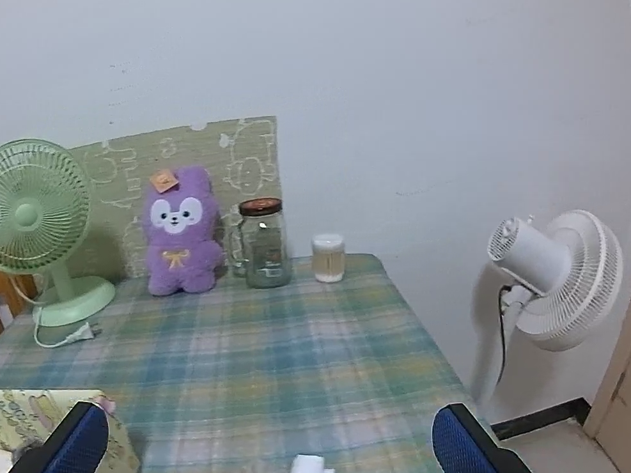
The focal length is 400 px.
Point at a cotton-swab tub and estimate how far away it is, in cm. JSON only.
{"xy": [328, 257], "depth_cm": 64.5}
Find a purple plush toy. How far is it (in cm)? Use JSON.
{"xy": [183, 235], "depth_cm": 64.4}
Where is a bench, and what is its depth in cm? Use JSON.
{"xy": [273, 353], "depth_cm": 49.7}
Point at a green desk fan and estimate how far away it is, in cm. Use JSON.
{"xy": [33, 232], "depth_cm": 51.2}
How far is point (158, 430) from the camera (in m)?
0.39
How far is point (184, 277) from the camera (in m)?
0.66
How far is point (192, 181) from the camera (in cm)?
66.5
